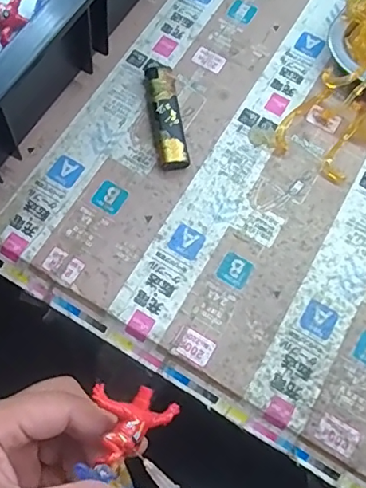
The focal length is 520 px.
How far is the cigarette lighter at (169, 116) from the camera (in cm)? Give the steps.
Edges: (155, 62), (174, 169)
Actual size ≈ 7.7 cm
Apparent size = sqrt((174 - 155)^2 + (169 - 62)^2) = 109 px
Depth = focal length * actual size / apparent size = 520 * 7.7 / 109 = 36.7 cm
